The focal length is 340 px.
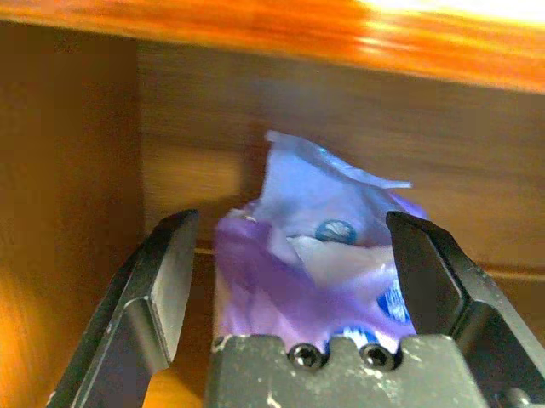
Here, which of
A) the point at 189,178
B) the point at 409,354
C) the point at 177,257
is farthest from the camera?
the point at 189,178

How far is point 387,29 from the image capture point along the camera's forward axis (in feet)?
0.203

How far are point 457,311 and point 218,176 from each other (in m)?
0.195

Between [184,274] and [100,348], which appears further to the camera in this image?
[184,274]

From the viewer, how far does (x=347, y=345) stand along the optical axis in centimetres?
6.4

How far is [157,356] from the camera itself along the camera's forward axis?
78mm

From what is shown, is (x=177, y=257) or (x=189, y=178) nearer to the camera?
(x=177, y=257)

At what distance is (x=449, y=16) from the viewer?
2.39 inches

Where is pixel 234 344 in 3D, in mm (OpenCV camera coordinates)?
(-7, 25, 62)

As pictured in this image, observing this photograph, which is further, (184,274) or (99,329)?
(184,274)

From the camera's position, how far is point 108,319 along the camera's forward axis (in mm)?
67

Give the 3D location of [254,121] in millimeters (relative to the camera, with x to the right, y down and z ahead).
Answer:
(-13, -58, 228)

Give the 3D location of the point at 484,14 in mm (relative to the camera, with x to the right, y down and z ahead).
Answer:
(38, -35, 61)

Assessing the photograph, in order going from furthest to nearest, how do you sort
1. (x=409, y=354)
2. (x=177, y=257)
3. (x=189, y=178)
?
(x=189, y=178) > (x=177, y=257) > (x=409, y=354)

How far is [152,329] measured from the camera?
0.074m

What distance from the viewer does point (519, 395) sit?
0.062 m

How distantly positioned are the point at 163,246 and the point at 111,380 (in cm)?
3.0

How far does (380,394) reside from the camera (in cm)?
5.5

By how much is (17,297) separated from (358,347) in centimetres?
12.0

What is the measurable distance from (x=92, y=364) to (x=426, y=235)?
82 millimetres

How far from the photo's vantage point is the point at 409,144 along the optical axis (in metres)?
0.239

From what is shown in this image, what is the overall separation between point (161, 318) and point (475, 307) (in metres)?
0.068
